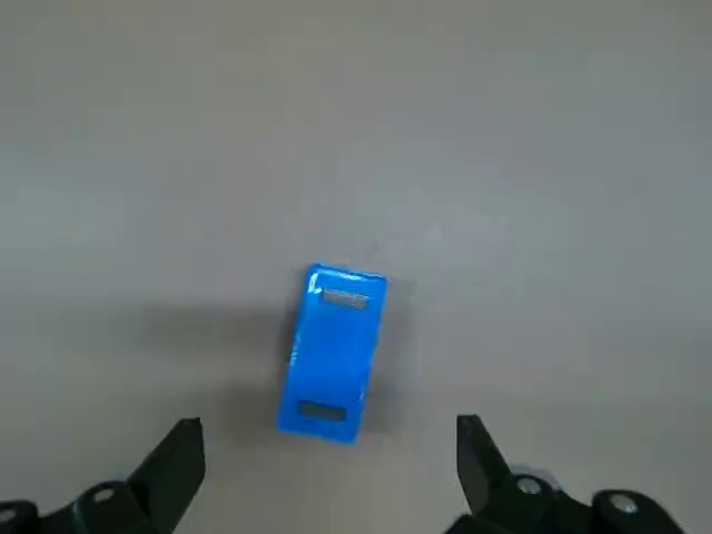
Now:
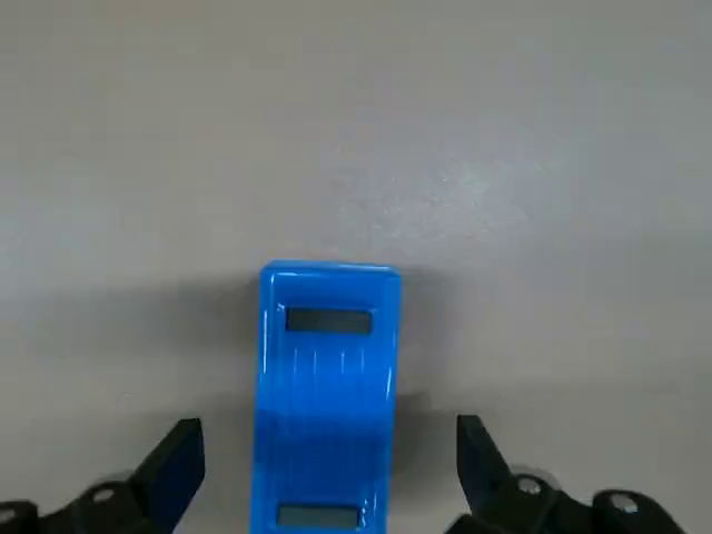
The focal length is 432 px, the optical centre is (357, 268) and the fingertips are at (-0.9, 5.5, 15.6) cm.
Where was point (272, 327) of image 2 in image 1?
[311, 303]
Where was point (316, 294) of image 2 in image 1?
[338, 285]
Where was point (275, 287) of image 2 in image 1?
[316, 278]
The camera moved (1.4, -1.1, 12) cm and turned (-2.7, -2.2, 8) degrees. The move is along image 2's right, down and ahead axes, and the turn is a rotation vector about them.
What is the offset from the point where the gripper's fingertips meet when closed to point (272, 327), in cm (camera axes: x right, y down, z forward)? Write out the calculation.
Same point in image 1: (311, 303)
Lens distortion: small
Without the rotation = (311, 303) rotated by (2.7, 2.2, -8) degrees = (332, 287)
Parallax in x = 332 − 272 = 60 px
Pixels from centre = 332 − 357 = -25 px
Depth = (focal length × move right − pixels from centre × move ahead) / parallax = (432 × 1.4 − (-25) × 12) / 60 = (604.8 − (-300)) / 60 = 904.8 / 60 = 15.1 cm
Right of the camera = (x − centre x) × depth / focal length = (272 − 357) × 15.1 / 432 = -3.0 cm
Down from the camera = (y − centre y) × depth / focal length = (327 − 268) × 15.1 / 432 = 2.1 cm
Offset = (right, down, depth) − fingertips = (-3.0, 2.1, 15.1) − (-0.9, 5.5, 15.6) = (-2.1, -3.4, -0.5) cm
Is that point where the fingertips would close? no
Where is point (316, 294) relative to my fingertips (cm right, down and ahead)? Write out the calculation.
Same point in image 1: (338, 285)
Lens distortion: small
Without the rotation = (338, 285) rotated by (2.7, 2.2, -8) degrees = (356, 266)
Parallax in x = 356 − 316 = 40 px
Pixels from centre = 356 − 357 = -1 px
Depth = (focal length × move right − pixels from centre × move ahead) / parallax = (432 × 1.4 − (-1) × 12) / 40 = (604.8 − (-12)) / 40 = 616.8 / 40 = 15.4 cm
Right of the camera = (x − centre x) × depth / focal length = (316 − 357) × 15.4 / 432 = -1.5 cm
Down from the camera = (y − centre y) × depth / focal length = (294 − 268) × 15.4 / 432 = 0.9 cm
Offset = (right, down, depth) − fingertips = (-1.5, 0.9, 15.4) − (-0.9, 5.5, 15.6) = (-0.6, -4.6, -0.2) cm
Is that point where the fingertips would close? no
